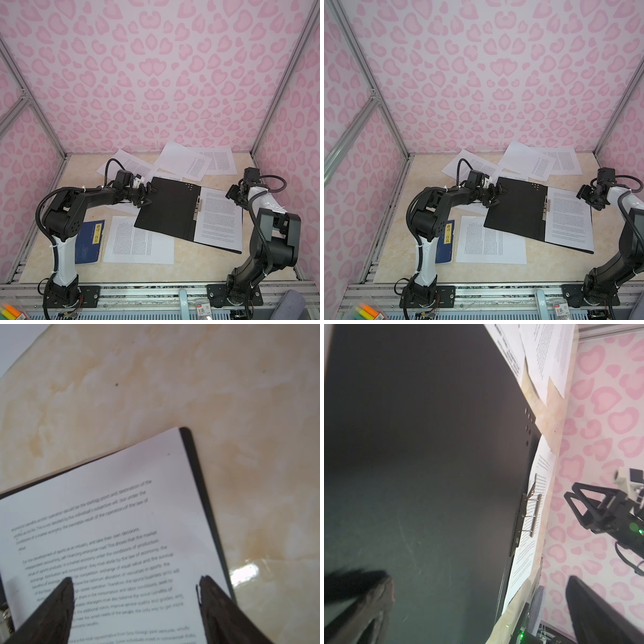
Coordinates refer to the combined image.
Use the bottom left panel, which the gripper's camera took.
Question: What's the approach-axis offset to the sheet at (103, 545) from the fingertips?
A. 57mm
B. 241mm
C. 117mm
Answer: A

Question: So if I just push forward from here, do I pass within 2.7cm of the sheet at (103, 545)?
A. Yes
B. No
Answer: B

